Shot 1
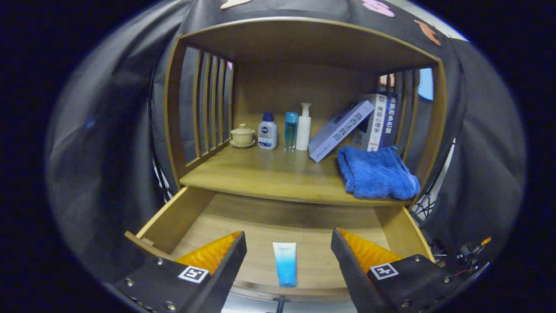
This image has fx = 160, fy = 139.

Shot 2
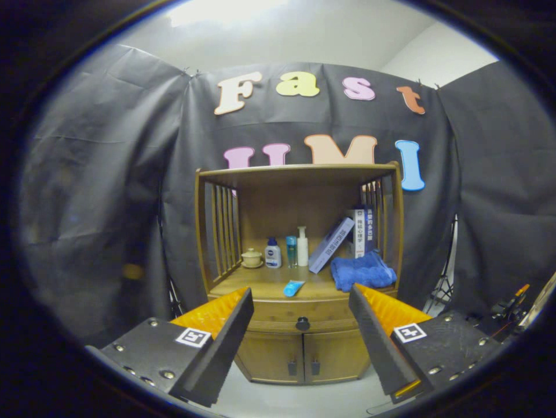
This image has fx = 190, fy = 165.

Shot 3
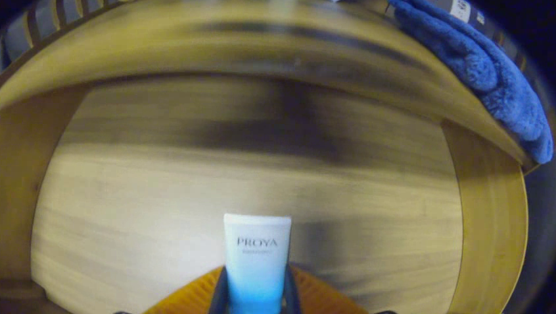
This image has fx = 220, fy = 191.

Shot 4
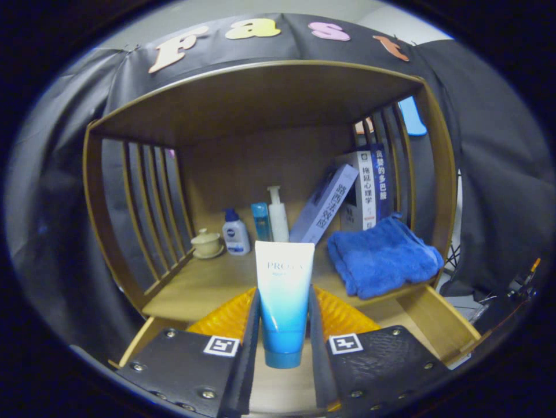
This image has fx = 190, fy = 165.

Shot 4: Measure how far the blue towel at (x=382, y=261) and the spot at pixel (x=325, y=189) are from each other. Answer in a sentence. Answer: I'd say 233mm.
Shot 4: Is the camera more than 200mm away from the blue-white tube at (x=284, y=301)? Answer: Nope
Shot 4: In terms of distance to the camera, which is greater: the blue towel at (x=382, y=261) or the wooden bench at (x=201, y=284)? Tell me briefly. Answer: the wooden bench
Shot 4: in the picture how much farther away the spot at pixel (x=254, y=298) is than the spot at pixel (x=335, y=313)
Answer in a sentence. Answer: The spot at pixel (x=254, y=298) is farther by 26mm.
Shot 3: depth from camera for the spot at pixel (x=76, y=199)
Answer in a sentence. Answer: It's about 132mm away.
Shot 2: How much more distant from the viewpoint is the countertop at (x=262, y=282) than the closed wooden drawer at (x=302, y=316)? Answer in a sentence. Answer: It's 167mm farther away.
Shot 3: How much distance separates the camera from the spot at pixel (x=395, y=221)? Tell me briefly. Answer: 169mm from the camera.
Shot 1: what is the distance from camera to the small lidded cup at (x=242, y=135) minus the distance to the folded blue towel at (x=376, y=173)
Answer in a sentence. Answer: The small lidded cup at (x=242, y=135) is 244mm farther back.
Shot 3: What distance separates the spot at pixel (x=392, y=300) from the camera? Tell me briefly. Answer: Roughly 132mm.
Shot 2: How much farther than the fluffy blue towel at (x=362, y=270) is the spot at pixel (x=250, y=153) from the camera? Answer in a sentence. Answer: That's about 337mm.
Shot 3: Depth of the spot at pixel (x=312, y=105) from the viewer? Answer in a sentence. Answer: It's roughly 218mm from the lens.
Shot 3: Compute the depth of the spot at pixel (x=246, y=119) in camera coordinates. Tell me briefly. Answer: Close to 197mm.
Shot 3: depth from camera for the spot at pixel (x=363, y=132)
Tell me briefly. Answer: About 211mm.
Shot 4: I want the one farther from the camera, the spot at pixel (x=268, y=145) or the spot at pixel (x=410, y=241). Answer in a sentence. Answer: The spot at pixel (x=268, y=145) is the farther one.
